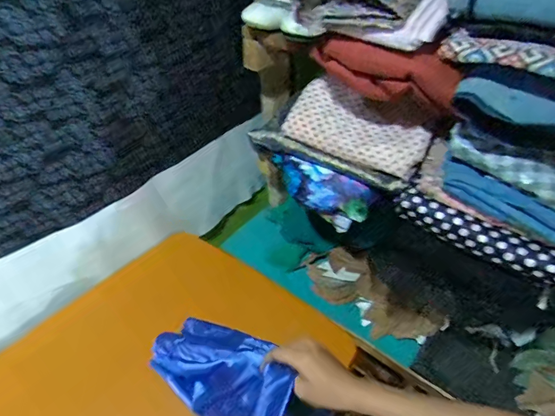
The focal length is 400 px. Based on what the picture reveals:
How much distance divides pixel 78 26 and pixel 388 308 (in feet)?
2.444

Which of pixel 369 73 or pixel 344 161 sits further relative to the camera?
pixel 344 161

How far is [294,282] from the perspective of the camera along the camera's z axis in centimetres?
89.1

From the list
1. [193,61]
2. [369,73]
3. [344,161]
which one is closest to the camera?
[369,73]

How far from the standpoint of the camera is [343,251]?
0.897 meters

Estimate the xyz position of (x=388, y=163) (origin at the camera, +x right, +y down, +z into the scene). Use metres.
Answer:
(0.178, -0.072, 0.638)

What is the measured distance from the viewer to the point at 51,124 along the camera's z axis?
23.69 inches

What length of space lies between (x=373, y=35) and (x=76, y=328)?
0.800 metres

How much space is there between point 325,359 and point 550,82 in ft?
1.323

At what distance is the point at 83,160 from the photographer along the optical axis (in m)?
0.661

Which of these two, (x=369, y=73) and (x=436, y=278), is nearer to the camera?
(x=369, y=73)

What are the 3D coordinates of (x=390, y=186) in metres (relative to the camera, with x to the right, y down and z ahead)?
(0.184, -0.035, 0.645)

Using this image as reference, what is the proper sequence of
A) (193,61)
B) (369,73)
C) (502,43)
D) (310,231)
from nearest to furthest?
(502,43) → (369,73) → (193,61) → (310,231)

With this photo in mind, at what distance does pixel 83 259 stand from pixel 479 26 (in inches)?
30.54

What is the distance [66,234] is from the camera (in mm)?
746

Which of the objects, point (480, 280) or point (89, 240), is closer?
point (480, 280)

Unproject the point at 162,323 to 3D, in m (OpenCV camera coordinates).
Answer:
(-0.262, 0.264, 0.913)

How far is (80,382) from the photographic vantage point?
820 millimetres

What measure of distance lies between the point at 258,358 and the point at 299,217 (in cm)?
45.4

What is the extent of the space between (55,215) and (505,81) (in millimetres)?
682

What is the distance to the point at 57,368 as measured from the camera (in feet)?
2.655

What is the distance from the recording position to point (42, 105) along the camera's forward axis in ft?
1.898

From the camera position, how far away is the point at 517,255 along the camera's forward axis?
0.515 metres
